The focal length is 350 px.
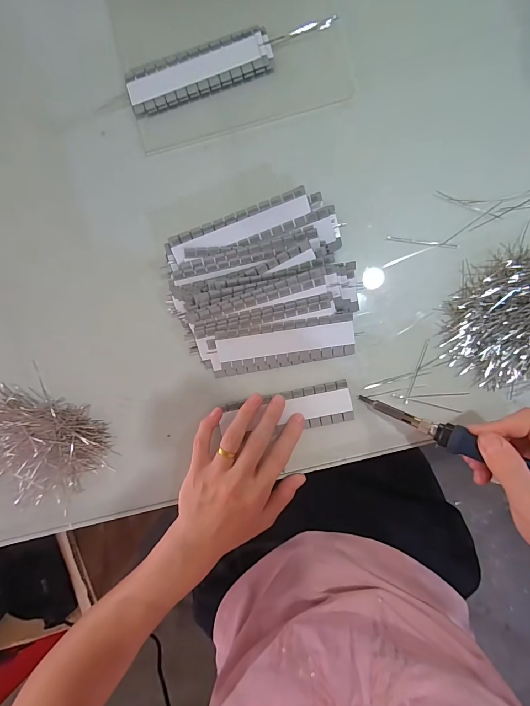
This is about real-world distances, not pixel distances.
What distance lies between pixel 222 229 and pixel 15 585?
31.27 inches

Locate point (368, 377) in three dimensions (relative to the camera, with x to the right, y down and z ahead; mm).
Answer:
(97, 23, 330)

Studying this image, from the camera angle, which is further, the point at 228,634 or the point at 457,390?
the point at 228,634

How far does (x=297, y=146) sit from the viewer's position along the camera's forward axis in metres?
0.32

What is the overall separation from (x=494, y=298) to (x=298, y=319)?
0.564ft

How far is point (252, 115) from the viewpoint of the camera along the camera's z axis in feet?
1.07

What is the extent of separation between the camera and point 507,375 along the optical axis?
31.5 cm

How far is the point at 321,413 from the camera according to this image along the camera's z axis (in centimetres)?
32.9

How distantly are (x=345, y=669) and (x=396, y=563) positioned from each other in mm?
159

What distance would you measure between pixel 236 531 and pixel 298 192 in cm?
30.4

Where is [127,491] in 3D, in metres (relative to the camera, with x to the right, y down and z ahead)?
(-0.135, 0.137, 0.346)

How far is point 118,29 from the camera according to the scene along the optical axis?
0.34 meters

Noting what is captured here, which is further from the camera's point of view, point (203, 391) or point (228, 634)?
point (228, 634)

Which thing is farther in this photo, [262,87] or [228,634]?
[228,634]

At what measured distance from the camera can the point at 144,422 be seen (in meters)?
0.35

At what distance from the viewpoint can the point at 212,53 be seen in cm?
32.2

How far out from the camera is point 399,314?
326 millimetres

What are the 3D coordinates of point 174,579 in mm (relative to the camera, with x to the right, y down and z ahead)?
(-80, 201, 310)

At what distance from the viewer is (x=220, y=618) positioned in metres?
0.41

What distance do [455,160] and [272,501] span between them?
1.160ft

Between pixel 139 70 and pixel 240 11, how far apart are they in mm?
111
